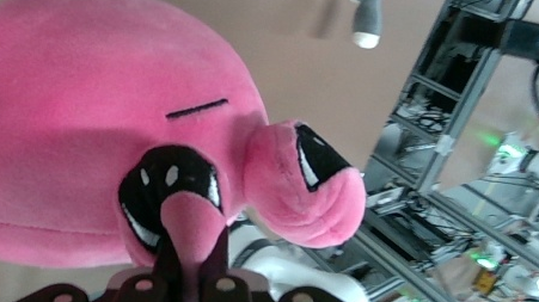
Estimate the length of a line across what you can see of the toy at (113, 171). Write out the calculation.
Actual size ≈ 12.5 cm
Endpoints: (80, 266), (173, 7)
Apparent size = sqrt((173 - 80)^2 + (266 - 7)^2) = 275 px
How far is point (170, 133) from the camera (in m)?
0.193
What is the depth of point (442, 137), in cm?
188.7
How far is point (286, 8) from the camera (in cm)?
88.9
